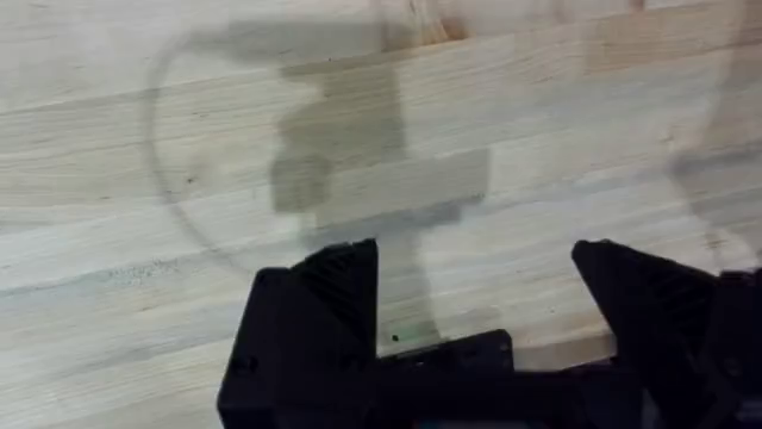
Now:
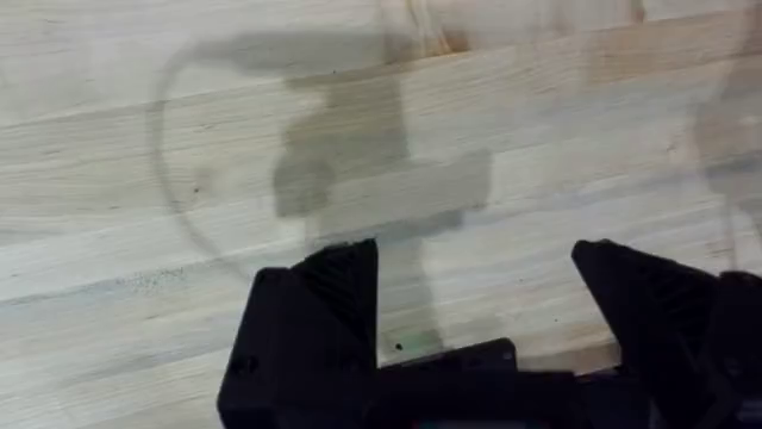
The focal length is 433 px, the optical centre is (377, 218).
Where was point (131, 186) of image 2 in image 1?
[123, 176]
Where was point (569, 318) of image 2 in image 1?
[566, 309]
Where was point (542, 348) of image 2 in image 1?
[537, 339]
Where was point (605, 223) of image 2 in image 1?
[603, 214]
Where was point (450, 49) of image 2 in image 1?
[448, 37]
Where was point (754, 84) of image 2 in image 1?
[753, 73]
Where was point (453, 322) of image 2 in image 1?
[449, 313]
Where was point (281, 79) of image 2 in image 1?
[275, 67]
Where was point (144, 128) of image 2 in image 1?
[136, 116]
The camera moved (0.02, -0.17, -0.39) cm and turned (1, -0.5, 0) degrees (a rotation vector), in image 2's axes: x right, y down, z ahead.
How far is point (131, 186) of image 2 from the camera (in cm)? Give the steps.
Match in image 1: (123, 176)
Lens distortion: small
With the camera's turn undone = (123, 176) rotated by (-1, 0.5, 0) degrees = (128, 184)
Disparity in x = 128 − 131 = -3 px, too small to triangulate
Depth ≈ 35.9 cm
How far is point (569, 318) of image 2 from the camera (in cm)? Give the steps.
Match in image 1: (566, 309)
Lens distortion: small
With the camera's turn undone = (566, 309) rotated by (-1, 0.5, 0) degrees = (571, 317)
Disparity in x = 571 − 569 = 2 px, too small to triangulate
Depth ≈ 46.5 cm
